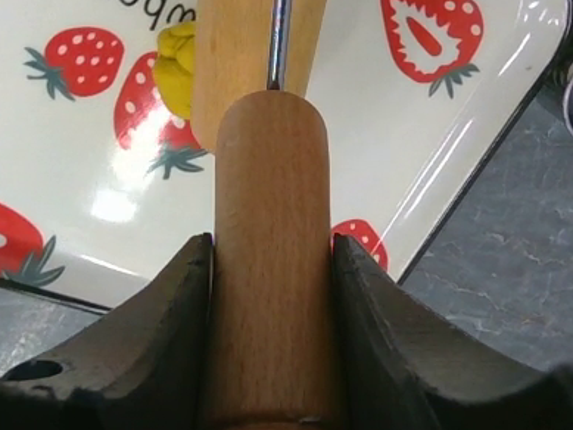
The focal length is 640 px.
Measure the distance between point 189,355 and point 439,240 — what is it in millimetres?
307

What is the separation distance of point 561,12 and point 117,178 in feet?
0.763

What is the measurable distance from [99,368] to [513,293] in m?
0.376

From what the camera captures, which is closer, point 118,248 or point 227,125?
point 227,125

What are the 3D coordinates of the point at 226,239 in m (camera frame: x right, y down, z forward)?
(-0.013, 0.005, 0.134)

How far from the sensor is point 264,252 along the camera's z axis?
0.127 metres

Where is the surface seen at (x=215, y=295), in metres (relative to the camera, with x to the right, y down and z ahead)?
(-0.014, 0.016, 0.127)

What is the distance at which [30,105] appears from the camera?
0.289 meters

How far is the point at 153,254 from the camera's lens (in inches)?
13.53

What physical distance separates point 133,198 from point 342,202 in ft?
0.365

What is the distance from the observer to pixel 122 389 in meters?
0.064

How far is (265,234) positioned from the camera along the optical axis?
13.0 centimetres

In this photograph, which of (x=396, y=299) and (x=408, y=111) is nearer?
(x=396, y=299)

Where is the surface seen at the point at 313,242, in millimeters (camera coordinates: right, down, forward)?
(5, 5, 133)

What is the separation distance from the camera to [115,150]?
0.309 meters

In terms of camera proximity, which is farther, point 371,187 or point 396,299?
point 371,187

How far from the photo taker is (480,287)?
0.403 m

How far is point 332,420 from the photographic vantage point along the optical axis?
10.9 centimetres

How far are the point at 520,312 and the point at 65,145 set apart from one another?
30.0 centimetres

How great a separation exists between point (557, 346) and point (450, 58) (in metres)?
0.237

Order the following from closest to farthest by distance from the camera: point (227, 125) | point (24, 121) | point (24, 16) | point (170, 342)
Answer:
point (170, 342), point (227, 125), point (24, 16), point (24, 121)

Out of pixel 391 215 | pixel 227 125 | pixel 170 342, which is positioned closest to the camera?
pixel 170 342

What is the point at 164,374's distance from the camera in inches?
2.87
